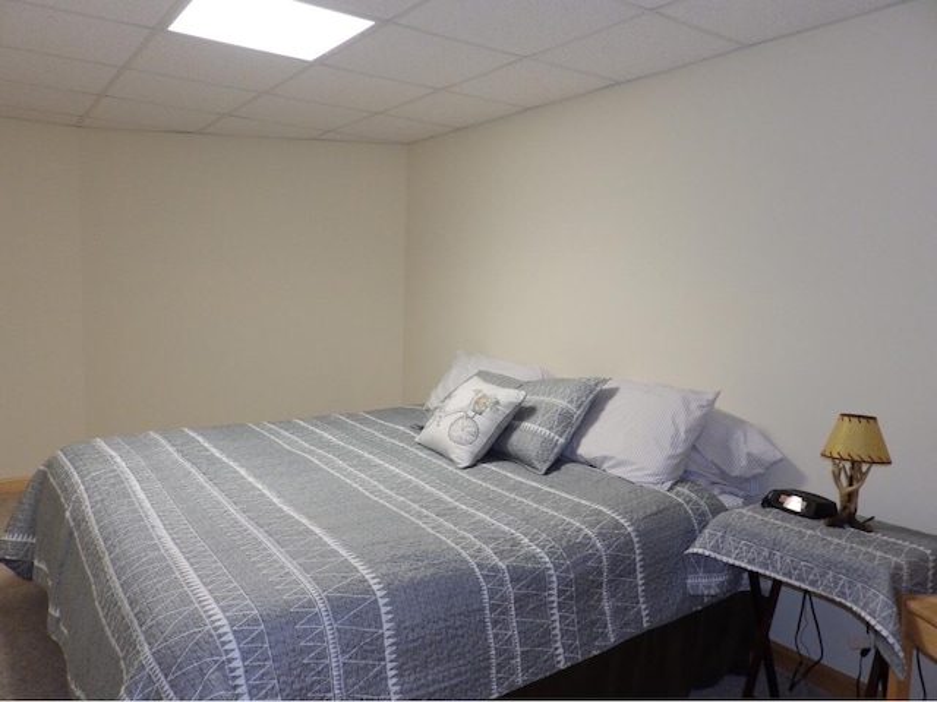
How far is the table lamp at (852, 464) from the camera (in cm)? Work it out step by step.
Edge pixels: (862, 414), (847, 527)
Physical size ≈ 32.4 cm
Size in pixels = √((862 - 847)² + (527 - 414)²) = 114 px
Focal length ≈ 720 px
Distance = focal length × physical size / size in pixels = 720 × 32.4 / 114 = 204.6 cm
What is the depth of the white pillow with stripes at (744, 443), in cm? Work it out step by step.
Edge pixels: (708, 412), (777, 463)
Physical size ≈ 30.9 cm
Size in pixels = √((777 - 708)² + (463 - 412)²) = 86 px
Distance = focal length × physical size / size in pixels = 720 × 30.9 / 86 = 258.7 cm
